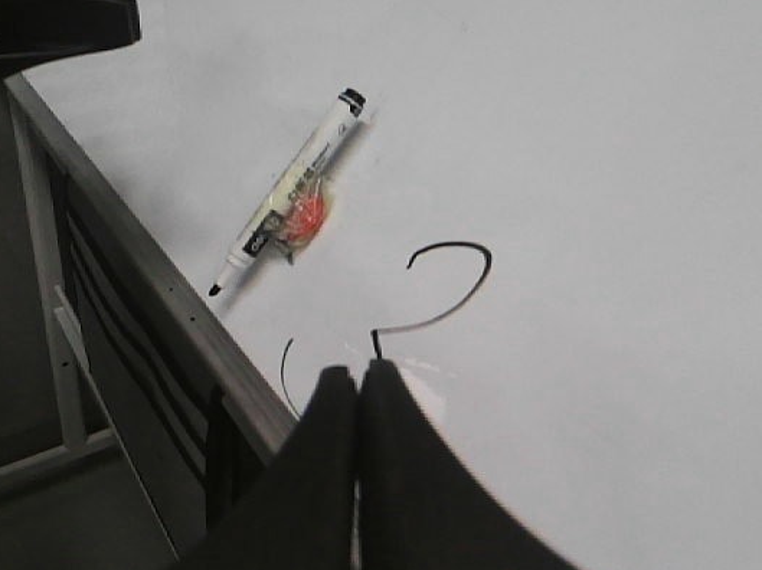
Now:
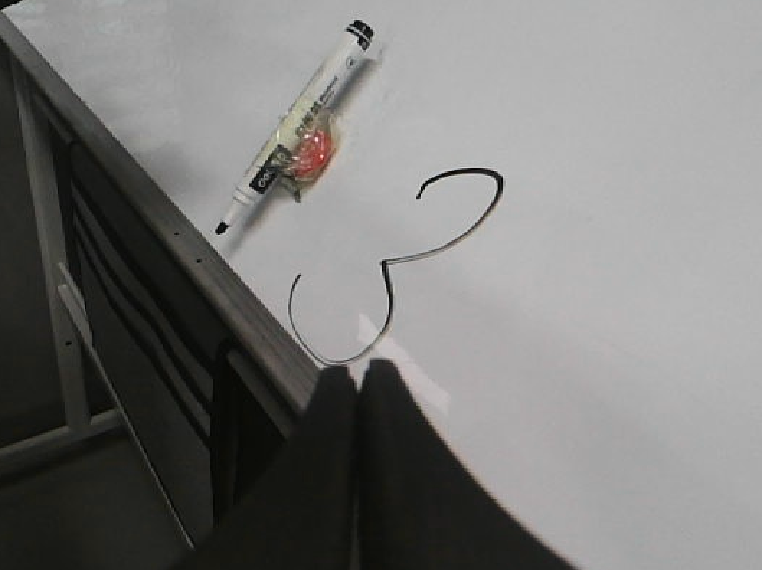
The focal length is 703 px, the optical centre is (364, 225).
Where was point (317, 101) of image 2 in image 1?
[310, 167]
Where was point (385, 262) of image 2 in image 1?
[375, 332]
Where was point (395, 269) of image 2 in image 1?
[385, 340]
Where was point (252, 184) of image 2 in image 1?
[245, 248]
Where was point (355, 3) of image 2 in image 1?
[347, 64]
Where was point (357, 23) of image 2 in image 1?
[350, 92]
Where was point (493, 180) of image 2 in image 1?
[481, 255]
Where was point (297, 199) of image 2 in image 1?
[290, 261]
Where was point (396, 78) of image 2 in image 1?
[387, 143]
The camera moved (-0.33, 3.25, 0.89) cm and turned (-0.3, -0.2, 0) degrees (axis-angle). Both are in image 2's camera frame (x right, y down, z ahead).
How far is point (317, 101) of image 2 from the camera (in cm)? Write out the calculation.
Match in image 1: (310, 167)
Lens distortion: small
Without the rotation = (310, 167) rotated by (0.3, 0.2, 0) degrees = (312, 163)
Disparity in y = 163 − 101 = 62 px
Pixels from centre = 163 − 225 = -62 px
Depth = (focal length × move down − pixels from centre × move ahead) / disparity = (703 × 3.25 − (-62) × 0.89) / 62 = (2284.75 − (-55.18)) / 62 = 2339.93 / 62 = 37.7 cm
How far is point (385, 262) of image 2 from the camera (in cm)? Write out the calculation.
Match in image 1: (375, 332)
Lens distortion: small
Without the rotation = (375, 332) rotated by (0.3, 0.2, 0) degrees = (377, 328)
Disparity in y = 328 − 262 = 66 px
Pixels from centre = 328 − 225 = 103 px
Depth = (focal length × move down − pixels from centre × move ahead) / disparity = (703 × 3.25 − 103 × 0.89) / 66 = (2284.75 − 91.67) / 66 = 2193.08 / 66 = 33.2 cm
